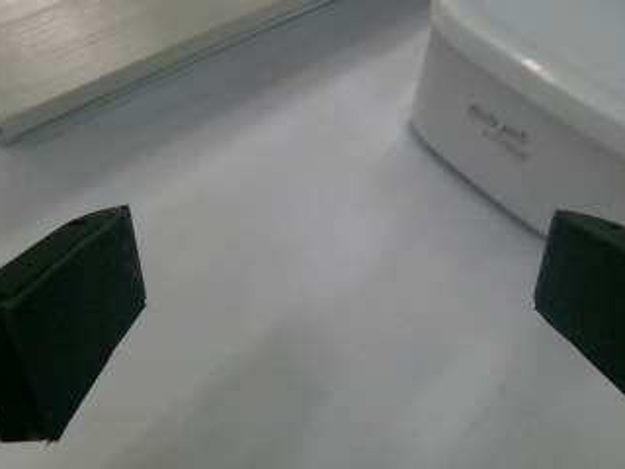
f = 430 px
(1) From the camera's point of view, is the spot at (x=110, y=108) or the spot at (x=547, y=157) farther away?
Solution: spot at (x=110, y=108)
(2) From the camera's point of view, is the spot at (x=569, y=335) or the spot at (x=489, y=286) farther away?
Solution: spot at (x=489, y=286)
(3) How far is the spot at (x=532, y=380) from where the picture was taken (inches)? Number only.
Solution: 5.7
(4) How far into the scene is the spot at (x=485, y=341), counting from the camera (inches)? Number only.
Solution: 6.0
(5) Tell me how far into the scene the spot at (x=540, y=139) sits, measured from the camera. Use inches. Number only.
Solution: 5.8
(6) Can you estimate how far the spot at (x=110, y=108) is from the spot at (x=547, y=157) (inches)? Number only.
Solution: 7.5
